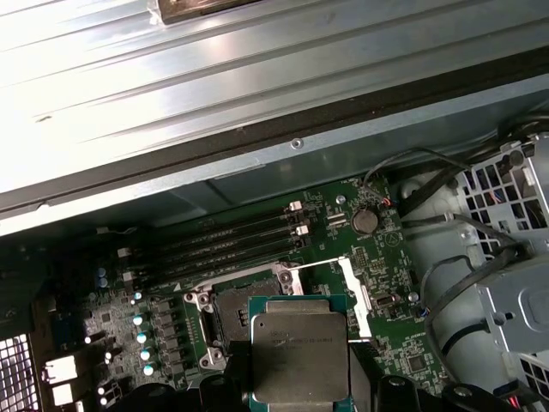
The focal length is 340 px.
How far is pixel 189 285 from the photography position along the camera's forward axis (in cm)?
28.9

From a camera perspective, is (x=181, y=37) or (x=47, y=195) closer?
(x=47, y=195)

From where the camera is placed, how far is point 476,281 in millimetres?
214

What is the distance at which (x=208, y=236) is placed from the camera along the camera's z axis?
29.2 cm

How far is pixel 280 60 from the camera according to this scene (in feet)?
1.067

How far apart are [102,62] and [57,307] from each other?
23.4 cm

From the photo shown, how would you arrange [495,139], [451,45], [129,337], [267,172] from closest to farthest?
[267,172], [495,139], [129,337], [451,45]

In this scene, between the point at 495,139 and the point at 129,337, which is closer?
the point at 495,139

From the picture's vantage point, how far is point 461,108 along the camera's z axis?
0.147 m

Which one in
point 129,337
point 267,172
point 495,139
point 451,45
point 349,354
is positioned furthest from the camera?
point 451,45

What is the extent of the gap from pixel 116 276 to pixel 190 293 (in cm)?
6.7

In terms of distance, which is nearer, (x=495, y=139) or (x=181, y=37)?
(x=495, y=139)

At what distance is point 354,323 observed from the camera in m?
0.283

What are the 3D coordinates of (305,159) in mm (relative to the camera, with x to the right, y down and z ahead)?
(18, -30, 201)

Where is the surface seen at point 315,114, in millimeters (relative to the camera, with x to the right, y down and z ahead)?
(18, -42, 149)

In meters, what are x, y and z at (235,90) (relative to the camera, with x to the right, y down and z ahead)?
(-0.038, -0.115, 0.324)

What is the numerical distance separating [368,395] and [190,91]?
11.79 inches

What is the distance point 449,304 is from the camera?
289 millimetres

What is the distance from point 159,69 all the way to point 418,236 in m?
0.291

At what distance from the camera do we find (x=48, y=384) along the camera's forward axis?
0.254m

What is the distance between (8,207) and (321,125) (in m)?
0.142

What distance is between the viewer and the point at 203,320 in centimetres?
28.1

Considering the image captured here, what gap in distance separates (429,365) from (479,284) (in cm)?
10.4
